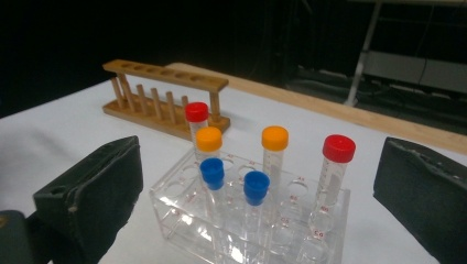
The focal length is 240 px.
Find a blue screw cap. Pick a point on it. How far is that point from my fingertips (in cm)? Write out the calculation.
Where the fingertips would meet: at (251, 150), depth ≈ 11.2 cm
Blue screw cap: at (254, 186), depth ≈ 14.8 cm
Forward = object depth − fingertip depth = 14.8 − 11.2 = 3.6 cm
Right of the fingertips ≈ 0.5 cm
Down from the fingertips ≈ 2.5 cm
Total distance = √(forward² + right² + down²) = √(3.6² + 0.5² + 2.5²) = 4.4 cm
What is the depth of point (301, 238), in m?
0.169
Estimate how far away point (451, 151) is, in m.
0.348
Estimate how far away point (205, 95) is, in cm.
51.8
